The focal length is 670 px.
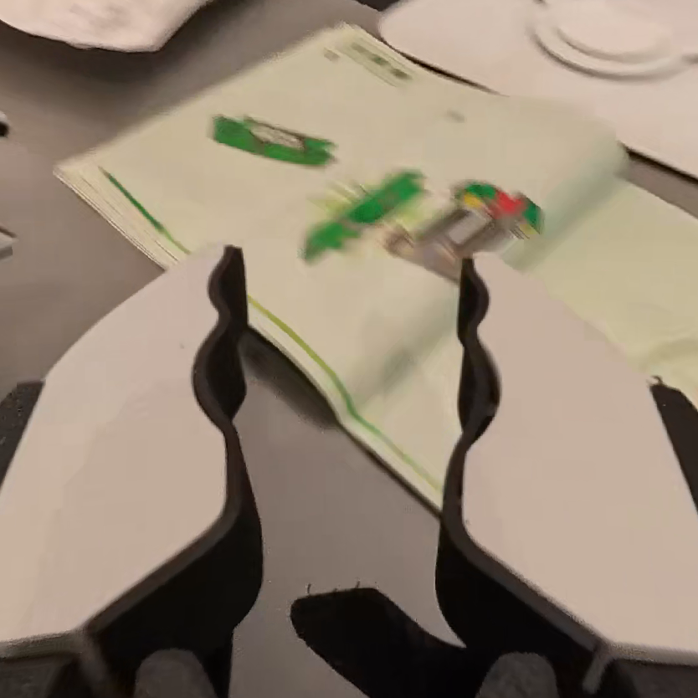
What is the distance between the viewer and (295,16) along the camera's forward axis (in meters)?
0.39

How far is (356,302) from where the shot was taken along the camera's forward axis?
0.24m

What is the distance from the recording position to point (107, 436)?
0.08m

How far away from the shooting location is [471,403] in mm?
101

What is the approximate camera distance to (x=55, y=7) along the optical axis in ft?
1.14

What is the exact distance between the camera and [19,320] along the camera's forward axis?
26.2 cm

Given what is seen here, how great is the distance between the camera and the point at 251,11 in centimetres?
39.4
